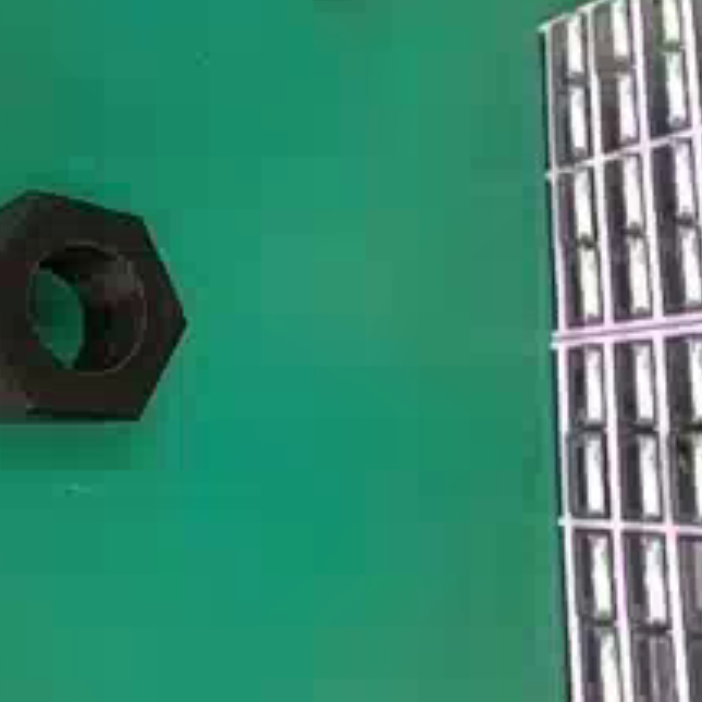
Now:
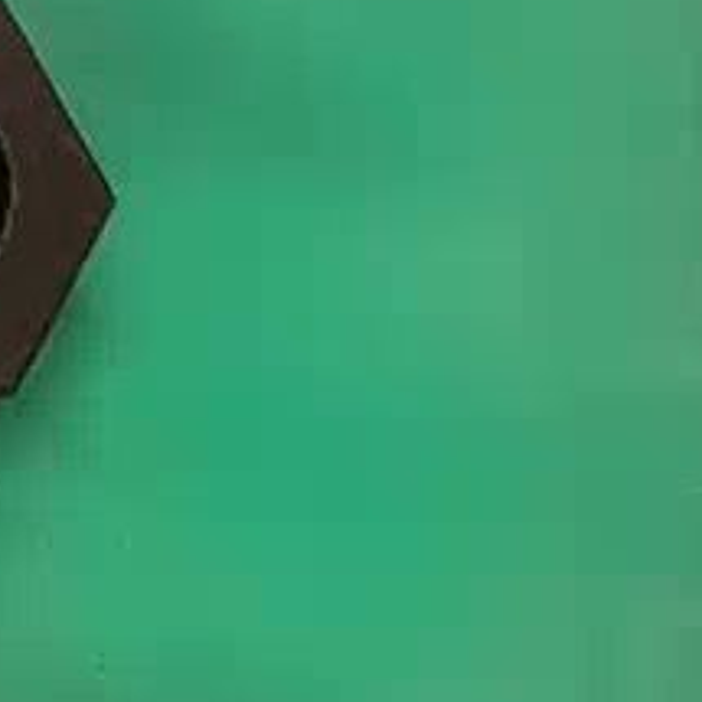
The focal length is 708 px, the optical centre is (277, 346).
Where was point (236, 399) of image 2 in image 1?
[224, 380]
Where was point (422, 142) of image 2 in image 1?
[319, 210]
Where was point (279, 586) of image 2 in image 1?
[256, 492]
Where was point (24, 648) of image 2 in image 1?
[124, 528]
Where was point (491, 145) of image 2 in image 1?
[361, 207]
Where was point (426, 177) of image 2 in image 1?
[323, 233]
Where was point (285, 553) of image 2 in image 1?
[258, 472]
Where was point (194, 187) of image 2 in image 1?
[191, 252]
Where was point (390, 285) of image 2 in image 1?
[306, 303]
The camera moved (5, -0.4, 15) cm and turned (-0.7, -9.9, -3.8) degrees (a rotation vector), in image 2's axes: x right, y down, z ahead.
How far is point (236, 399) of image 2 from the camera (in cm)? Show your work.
In image 1: (224, 380)
Lens distortion: small
With the camera's turn undone = (224, 380) rotated by (0.7, 9.9, 3.8) degrees = (345, 372)
Disparity in x = 345 - 236 = 109 px
Pixels from centre = 345 - 277 = 68 px
Depth = (focal length * move right - pixels from centre * move ahead) / disparity = (708 * 5 - 68 * 15) / 109 = (3540 - 1020) / 109 = 2520 / 109 = 23.1 cm
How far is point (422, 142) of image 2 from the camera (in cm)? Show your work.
In image 1: (319, 210)
Lens distortion: small
With the camera's turn undone = (319, 210) rotated by (0.7, 9.9, 3.8) degrees = (454, 205)
Disparity in y = 205 - 142 = 63 px
Pixels from centre = 205 - 346 = -141 px
Depth = (focal length * move down - pixels from centre * move ahead) / disparity = (708 * (-0.4) - (-141) * 15) / 63 = (-283.2 - (-2115)) / 63 = 1831.8 / 63 = 29.1 cm
